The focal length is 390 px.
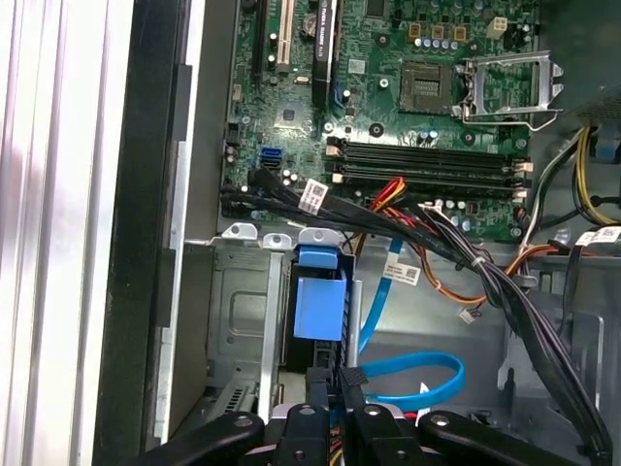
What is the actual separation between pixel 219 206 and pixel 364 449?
0.240 metres

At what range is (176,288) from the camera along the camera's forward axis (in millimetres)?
158

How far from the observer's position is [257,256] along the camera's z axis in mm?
323

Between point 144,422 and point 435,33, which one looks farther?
point 435,33

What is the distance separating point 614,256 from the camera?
21.7 cm

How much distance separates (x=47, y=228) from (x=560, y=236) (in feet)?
1.425

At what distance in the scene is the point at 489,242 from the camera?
314mm

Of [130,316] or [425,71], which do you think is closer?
[130,316]

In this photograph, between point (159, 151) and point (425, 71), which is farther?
point (425, 71)

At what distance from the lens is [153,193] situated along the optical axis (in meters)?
0.151

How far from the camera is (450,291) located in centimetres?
31.0

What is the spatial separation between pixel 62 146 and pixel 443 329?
1.187 feet

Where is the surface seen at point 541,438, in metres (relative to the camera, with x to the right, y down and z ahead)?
(0.168, 0.145, 0.274)

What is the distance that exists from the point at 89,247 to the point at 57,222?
3.5 centimetres

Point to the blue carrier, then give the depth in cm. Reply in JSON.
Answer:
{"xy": [320, 306], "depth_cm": 16.8}

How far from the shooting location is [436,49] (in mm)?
313

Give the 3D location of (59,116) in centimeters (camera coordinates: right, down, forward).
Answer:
(-21.5, -10.4, 33.0)

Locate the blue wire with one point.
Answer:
[450,362]

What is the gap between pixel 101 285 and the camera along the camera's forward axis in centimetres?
32.7
